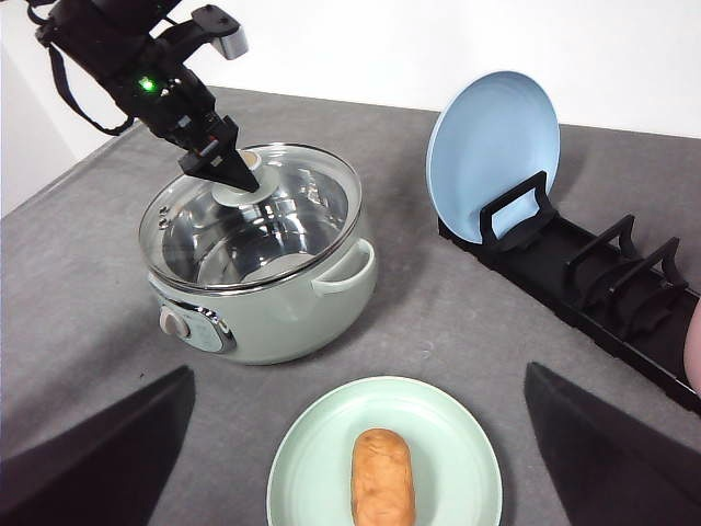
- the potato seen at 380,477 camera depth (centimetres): 40
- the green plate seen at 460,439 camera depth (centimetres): 46
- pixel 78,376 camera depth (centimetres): 59
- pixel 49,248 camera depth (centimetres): 78
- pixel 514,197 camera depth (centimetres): 60
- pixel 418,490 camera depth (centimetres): 44
